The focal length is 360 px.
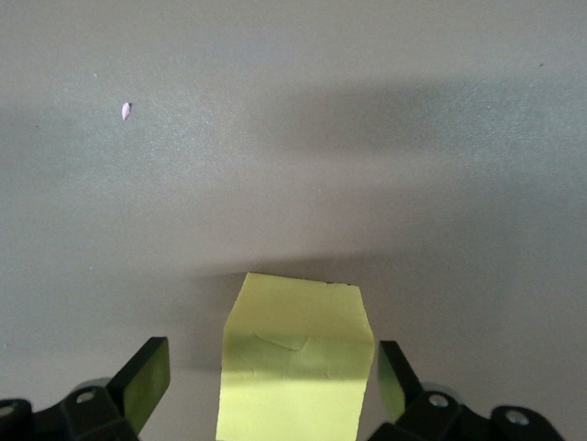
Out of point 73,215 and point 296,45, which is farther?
point 73,215

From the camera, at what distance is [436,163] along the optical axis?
187 millimetres

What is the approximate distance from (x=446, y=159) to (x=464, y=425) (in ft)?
0.424

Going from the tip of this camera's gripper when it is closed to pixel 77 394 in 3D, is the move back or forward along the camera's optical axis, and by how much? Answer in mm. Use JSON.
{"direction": "back", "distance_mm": 60}

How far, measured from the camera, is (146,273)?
0.206m

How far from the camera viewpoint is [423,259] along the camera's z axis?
0.656 feet

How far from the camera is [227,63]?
176mm

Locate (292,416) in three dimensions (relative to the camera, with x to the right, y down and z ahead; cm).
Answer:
(-0.2, 8.6, 15.8)

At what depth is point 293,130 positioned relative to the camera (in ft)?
0.604

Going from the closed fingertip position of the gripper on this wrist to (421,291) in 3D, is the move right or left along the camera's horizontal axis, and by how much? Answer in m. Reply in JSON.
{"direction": "right", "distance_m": 0.083}

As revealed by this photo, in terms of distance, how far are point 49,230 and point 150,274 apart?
0.062 metres

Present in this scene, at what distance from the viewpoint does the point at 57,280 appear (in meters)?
0.208

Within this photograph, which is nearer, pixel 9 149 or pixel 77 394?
pixel 77 394

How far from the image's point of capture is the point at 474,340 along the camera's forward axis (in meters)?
0.212

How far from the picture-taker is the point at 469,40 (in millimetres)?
172

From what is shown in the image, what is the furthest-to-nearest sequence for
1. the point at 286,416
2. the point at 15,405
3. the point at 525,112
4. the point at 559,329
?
the point at 559,329 > the point at 525,112 > the point at 286,416 > the point at 15,405

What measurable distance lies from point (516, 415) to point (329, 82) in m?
0.154

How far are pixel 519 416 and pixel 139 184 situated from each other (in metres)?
0.190

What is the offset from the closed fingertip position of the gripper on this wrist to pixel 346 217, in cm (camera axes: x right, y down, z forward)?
(3.8, -6.6, 3.1)

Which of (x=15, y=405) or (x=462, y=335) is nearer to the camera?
(x=15, y=405)

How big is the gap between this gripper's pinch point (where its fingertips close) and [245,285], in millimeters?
42

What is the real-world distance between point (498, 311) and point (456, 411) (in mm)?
130

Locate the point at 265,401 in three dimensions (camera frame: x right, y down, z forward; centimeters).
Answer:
(-1.4, 7.8, 15.6)

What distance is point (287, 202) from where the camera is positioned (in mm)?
194

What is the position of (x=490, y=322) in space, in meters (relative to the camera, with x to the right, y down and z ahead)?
(0.115, 0.058, 0.209)

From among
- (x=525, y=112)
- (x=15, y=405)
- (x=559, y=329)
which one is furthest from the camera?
(x=559, y=329)
